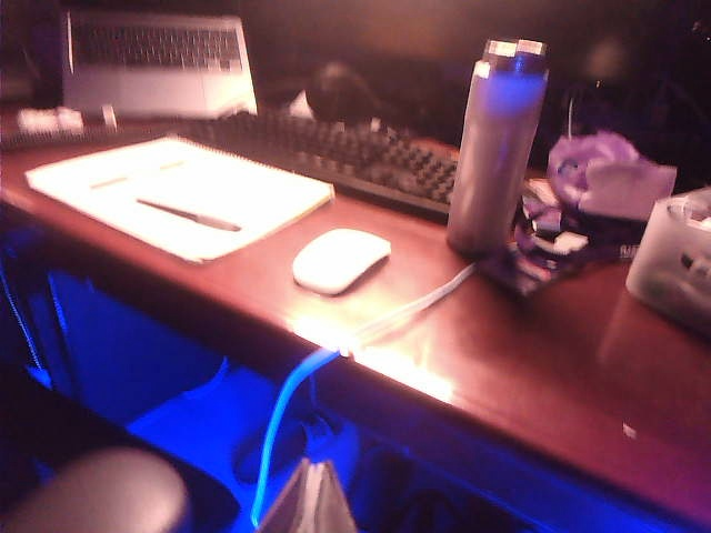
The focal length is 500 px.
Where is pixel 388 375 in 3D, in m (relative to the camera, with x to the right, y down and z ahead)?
(0.017, 0.077, 0.357)

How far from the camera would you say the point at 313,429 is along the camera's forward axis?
4.279 ft

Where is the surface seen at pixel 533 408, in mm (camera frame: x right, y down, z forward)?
(113, 94, 340)

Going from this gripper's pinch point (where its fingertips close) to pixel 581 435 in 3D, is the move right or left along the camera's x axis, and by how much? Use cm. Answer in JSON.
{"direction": "right", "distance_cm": 14.6}

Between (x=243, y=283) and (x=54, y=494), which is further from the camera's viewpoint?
(x=243, y=283)

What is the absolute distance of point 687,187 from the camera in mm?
734

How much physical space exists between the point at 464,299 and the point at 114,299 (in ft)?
1.132

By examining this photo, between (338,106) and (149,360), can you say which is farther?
(149,360)

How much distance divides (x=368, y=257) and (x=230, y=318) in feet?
0.463

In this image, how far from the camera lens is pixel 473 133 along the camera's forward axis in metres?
0.482

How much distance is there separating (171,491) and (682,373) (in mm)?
379

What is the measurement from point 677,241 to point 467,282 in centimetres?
17.8

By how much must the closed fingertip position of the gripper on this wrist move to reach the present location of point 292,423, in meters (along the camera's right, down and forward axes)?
(-0.178, 0.366, 1.214)

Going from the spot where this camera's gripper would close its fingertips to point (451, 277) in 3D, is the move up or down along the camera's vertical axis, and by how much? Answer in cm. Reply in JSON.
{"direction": "up", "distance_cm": 2.9}

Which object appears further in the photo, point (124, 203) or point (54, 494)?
point (124, 203)

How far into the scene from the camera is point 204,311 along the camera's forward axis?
43.6cm

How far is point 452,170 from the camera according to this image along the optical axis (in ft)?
2.129

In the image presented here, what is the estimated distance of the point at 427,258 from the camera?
1.693ft

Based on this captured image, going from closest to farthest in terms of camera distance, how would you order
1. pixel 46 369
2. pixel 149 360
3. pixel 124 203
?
pixel 124 203, pixel 46 369, pixel 149 360

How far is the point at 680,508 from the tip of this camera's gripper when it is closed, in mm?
277

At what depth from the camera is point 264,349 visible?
413 millimetres

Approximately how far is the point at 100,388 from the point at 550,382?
3.891 feet

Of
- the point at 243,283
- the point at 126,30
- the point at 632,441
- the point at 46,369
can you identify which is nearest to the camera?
the point at 632,441

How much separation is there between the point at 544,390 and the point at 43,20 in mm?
1027

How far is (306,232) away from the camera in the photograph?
0.545 m

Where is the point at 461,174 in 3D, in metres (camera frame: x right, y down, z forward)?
(0.098, -0.094, 0.511)

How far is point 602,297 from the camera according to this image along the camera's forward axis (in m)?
0.473
